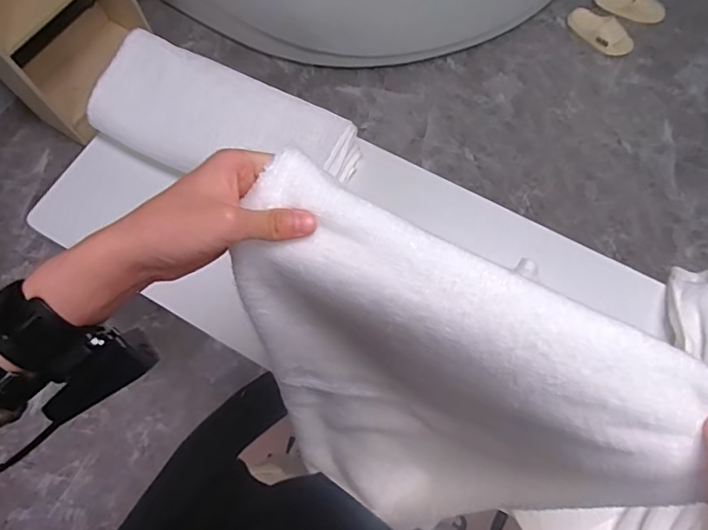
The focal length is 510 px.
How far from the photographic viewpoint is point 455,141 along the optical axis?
1711 mm

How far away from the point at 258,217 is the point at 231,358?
3.957 ft

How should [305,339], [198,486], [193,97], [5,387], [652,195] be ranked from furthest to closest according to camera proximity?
[652,195]
[198,486]
[193,97]
[305,339]
[5,387]

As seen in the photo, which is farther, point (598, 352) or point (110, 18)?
point (110, 18)

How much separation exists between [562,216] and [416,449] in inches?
50.24

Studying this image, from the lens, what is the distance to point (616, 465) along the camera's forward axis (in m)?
0.373

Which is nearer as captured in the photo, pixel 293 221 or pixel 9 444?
pixel 293 221

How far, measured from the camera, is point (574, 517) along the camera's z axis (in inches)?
26.42

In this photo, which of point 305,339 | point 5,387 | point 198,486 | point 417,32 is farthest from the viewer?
point 417,32

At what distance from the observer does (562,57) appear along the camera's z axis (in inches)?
71.80

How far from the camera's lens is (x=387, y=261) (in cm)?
33.7

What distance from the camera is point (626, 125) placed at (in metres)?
1.732

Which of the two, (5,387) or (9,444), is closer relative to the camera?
(5,387)

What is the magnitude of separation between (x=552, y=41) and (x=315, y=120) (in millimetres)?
1458

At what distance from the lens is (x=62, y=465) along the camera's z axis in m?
1.451

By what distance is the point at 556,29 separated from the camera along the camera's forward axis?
1.847 meters

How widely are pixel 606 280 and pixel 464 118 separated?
1092 mm

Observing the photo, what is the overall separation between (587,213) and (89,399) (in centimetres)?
161.9

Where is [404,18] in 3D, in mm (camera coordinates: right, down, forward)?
(183, -903, 1810)

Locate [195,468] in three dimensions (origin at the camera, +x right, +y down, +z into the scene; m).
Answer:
(-0.431, 0.550, 1.410)

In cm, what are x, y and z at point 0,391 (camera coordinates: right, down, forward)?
(-20.7, 7.4, 30.1)

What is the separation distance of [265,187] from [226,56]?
67.62 inches

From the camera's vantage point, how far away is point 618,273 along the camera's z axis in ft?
2.633
